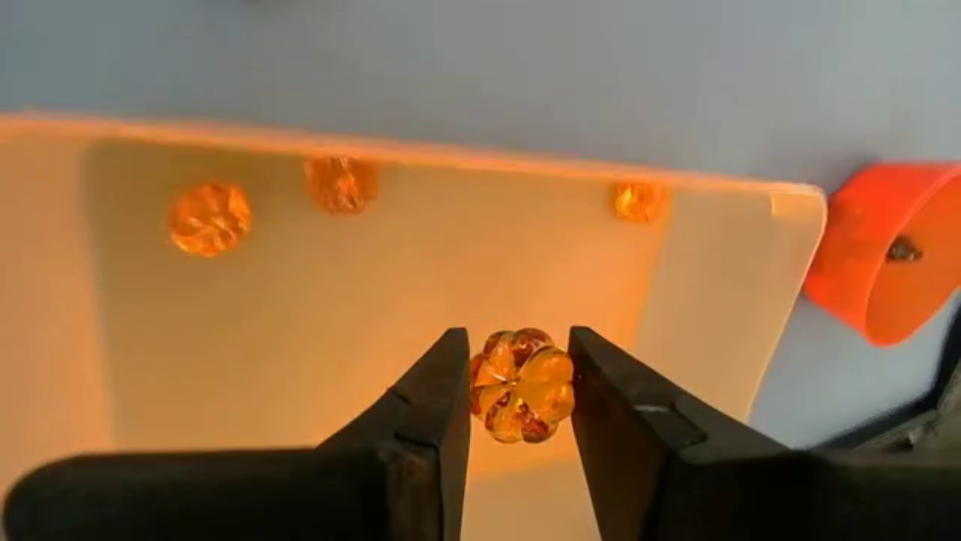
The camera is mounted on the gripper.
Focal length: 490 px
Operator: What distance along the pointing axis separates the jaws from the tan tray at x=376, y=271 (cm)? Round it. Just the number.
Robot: 8
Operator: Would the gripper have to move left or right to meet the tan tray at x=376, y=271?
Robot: left
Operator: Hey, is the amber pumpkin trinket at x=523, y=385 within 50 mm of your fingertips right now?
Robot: yes
